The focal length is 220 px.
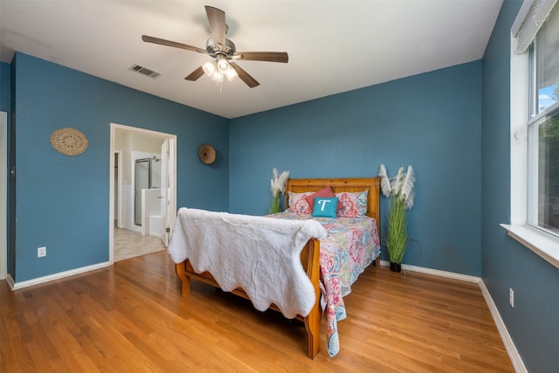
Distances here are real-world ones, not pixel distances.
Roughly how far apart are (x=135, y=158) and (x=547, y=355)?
6832mm

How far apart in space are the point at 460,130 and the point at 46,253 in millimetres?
5137

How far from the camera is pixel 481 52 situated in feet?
8.04

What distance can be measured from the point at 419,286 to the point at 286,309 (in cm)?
181

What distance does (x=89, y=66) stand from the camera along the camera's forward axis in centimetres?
275

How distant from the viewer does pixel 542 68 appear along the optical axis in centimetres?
137

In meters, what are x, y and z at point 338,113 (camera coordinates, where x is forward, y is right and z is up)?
(3.58, 0.95, 1.16)

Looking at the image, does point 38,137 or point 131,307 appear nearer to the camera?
point 131,307

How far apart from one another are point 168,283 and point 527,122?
3500 mm

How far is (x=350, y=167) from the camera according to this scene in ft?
11.4

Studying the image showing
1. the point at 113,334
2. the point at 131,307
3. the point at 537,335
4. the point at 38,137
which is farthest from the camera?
the point at 38,137

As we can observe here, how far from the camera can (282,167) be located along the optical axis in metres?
4.23

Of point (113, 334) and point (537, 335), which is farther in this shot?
point (113, 334)

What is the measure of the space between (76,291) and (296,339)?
238 centimetres

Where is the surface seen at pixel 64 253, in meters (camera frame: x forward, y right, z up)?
(2.76, -2.65, -0.83)

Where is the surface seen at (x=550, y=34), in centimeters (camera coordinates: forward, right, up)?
(127, 154, 86)

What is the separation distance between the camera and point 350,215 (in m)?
3.09

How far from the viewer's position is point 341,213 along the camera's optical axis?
3.16 metres

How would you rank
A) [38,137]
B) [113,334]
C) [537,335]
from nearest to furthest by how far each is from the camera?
[537,335]
[113,334]
[38,137]

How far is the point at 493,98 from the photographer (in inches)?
80.4

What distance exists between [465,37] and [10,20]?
420 centimetres

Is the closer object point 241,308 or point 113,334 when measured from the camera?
point 113,334

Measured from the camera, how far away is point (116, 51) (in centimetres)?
244
